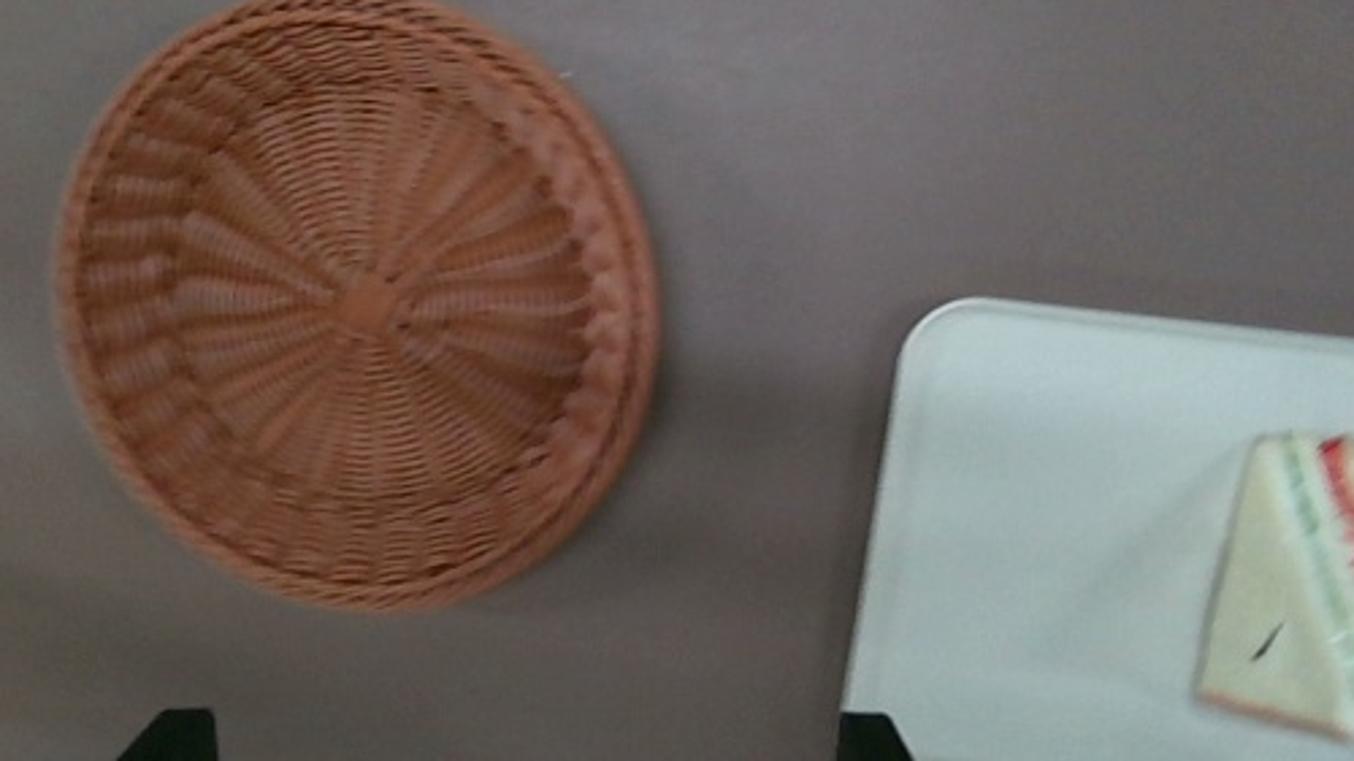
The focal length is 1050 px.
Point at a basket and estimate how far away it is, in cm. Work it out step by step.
Pixel: (356, 272)
Edges: (58, 299), (653, 299)
Size in pixels = 653 - 58 = 595 px
True size: about 28.8 cm
Depth = focal length * true size / size in pixels = 1050 * 28.8 / 595 = 50.8 cm
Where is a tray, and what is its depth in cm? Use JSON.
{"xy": [1068, 442], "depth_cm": 51.9}
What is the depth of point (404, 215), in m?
0.52
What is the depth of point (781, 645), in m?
0.56
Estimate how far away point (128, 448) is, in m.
0.52
